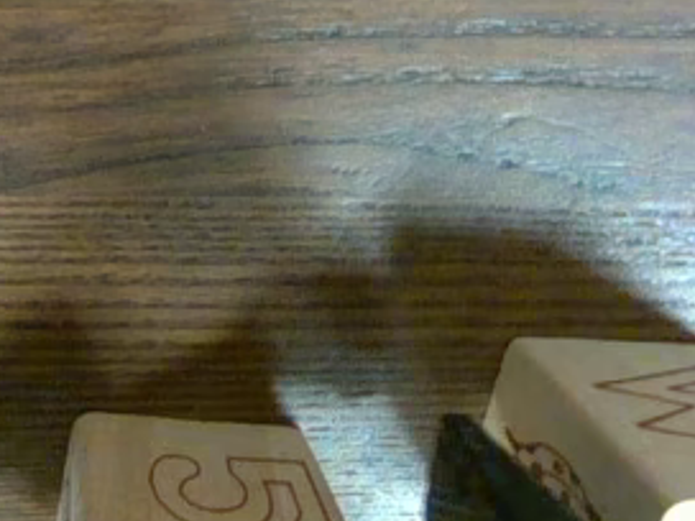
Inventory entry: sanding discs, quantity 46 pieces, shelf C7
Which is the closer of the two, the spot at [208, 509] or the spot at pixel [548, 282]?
The spot at [208, 509]
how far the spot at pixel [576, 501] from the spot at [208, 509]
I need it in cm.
4.1 cm
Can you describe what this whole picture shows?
It is a close, slightly blurry view of a brown wood-grain surface with two pale wooden blocks along the bottom edge. The left block has a 5-like outline on top, and the right one has a zigzag outline on top and a brown drawing on its side. A dark, blurry shape sits between them at the bottom.
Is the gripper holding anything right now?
Nothing that can be seen
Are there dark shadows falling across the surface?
Yes, there are dark shadows across the surface.
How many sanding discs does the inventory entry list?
The entry lists 46 pieces.
